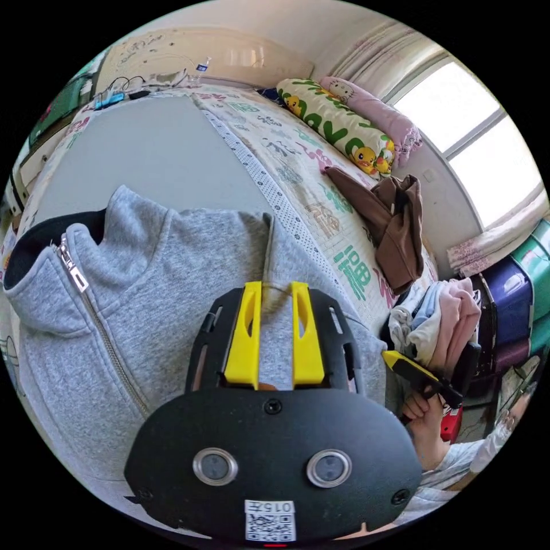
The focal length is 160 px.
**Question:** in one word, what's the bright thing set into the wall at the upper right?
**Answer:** window

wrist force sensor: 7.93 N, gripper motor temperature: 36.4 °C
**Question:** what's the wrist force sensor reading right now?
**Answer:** 7.93 N

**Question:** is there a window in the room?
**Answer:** yes, there's a bright window on the right.

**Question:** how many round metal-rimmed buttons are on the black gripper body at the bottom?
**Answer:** two of them

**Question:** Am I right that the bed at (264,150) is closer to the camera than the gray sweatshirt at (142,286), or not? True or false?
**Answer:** false

